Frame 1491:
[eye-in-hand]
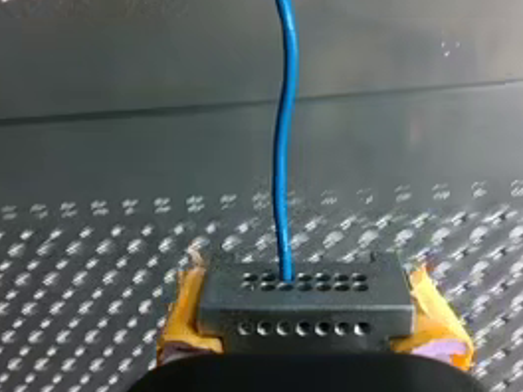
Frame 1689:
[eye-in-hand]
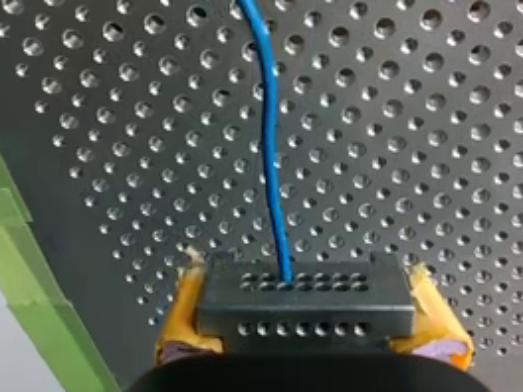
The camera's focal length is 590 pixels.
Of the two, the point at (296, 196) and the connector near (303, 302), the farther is the point at (296, 196).
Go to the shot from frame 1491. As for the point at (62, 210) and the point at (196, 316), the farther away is the point at (62, 210).
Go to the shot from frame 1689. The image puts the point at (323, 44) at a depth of 27 cm.
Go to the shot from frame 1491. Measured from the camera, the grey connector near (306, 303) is 11 cm away.
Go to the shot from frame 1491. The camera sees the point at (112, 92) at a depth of 34 cm.
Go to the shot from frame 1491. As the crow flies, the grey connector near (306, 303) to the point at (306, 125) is 22 cm.
